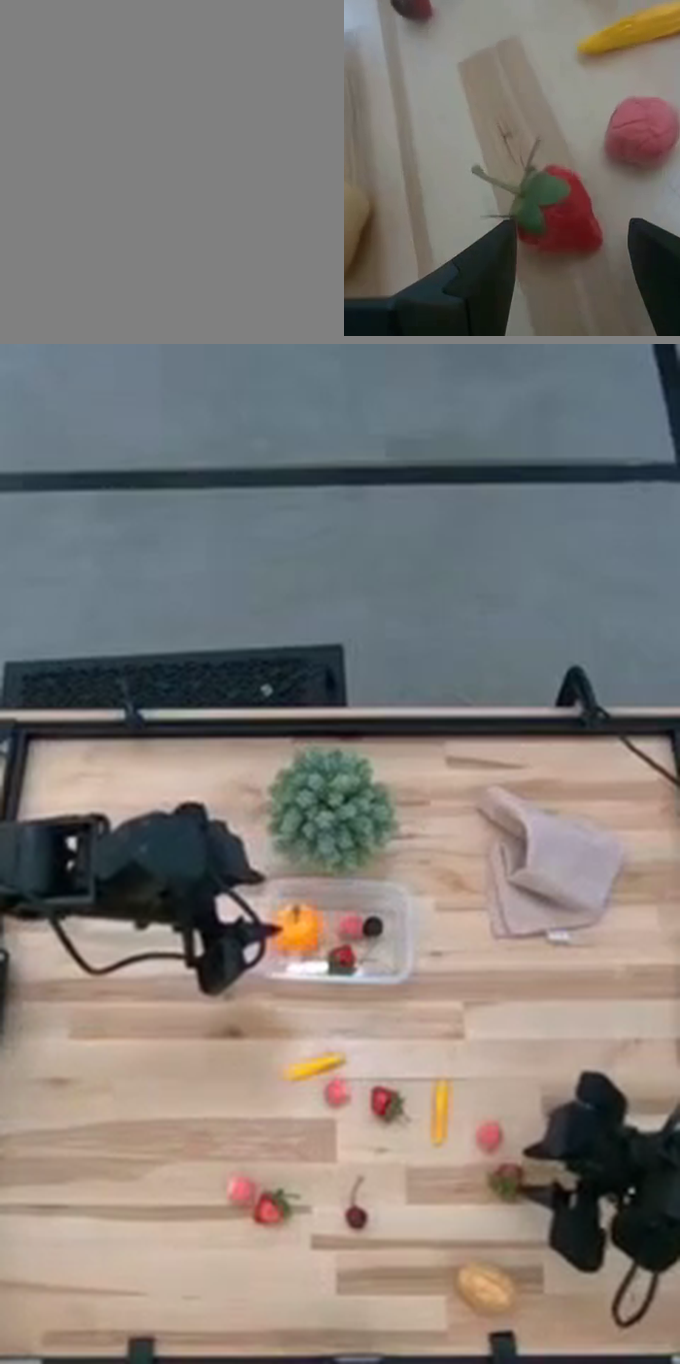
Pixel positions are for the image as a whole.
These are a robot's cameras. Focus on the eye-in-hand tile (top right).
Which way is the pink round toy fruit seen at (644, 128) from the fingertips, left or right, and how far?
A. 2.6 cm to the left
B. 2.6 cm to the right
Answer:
B
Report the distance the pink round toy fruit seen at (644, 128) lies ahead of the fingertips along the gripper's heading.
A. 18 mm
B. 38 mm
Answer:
A
